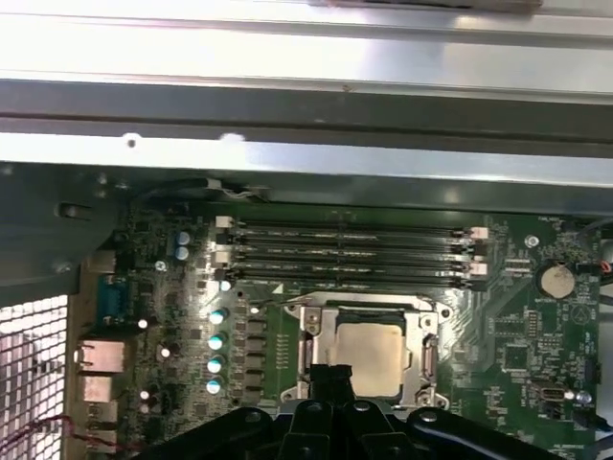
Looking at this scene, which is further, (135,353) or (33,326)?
(135,353)

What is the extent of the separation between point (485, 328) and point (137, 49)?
296 mm

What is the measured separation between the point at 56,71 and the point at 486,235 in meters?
0.303

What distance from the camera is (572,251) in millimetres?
233

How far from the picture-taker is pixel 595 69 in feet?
0.863

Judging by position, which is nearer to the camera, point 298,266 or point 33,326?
point 33,326

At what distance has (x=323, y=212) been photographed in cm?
23.3

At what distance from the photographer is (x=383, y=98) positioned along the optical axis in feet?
0.277

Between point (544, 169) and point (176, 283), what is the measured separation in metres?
0.204

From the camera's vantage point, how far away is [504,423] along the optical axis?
0.231m

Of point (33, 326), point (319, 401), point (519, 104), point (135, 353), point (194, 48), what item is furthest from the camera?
point (194, 48)

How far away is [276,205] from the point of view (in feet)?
0.763

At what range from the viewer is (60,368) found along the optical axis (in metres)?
0.194

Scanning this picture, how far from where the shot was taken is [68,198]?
0.149m

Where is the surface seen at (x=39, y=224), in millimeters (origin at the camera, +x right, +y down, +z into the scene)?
(-97, -4, 139)

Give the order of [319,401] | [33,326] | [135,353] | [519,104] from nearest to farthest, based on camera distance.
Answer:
[519,104] < [319,401] < [33,326] < [135,353]

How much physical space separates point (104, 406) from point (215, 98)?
8.21 inches

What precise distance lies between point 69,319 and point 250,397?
0.111m

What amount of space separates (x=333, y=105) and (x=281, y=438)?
3.54 inches

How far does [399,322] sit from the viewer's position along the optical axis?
8.94 inches

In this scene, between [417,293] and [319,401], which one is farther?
[417,293]

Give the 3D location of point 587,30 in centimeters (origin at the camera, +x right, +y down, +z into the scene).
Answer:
(19.8, -14.3, 26.3)

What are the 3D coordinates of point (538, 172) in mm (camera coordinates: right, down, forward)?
(53, -14, 86)
